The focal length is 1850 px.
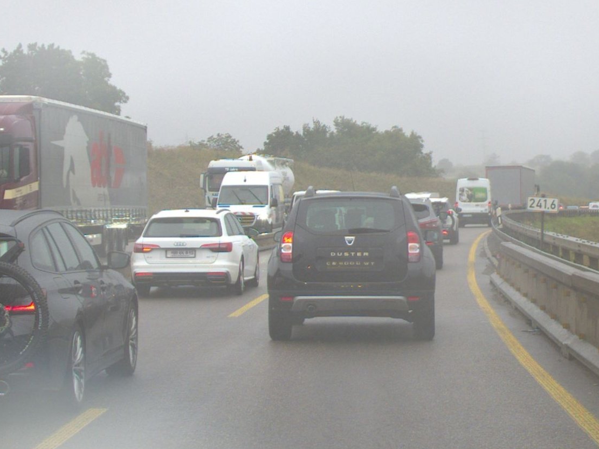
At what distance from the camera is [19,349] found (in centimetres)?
1113

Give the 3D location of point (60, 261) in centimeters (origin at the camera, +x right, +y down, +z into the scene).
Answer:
(-145, 22, 1125)

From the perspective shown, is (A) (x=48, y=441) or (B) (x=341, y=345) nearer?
(A) (x=48, y=441)

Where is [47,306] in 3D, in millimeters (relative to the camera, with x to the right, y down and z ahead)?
(-1537, 497, 11287)

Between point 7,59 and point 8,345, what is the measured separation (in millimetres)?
1733

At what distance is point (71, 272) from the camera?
11.1 metres

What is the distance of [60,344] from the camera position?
11.4 meters

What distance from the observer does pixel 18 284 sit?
11162mm

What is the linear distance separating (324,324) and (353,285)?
51 centimetres

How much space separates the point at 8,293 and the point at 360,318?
8.18 m

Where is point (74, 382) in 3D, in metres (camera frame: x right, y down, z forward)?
(-1.37, 0.96, 11.30)

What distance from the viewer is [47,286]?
11277 mm

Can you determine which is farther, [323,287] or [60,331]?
[323,287]

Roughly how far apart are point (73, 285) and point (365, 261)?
7844 millimetres

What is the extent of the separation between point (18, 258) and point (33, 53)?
1.24 metres

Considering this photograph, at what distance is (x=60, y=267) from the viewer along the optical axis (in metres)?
11.4

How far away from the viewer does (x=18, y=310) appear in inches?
439

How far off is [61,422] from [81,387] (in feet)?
0.93

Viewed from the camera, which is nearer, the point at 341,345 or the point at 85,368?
the point at 85,368

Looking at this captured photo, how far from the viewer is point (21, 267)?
1127 cm

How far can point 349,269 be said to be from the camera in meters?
18.9
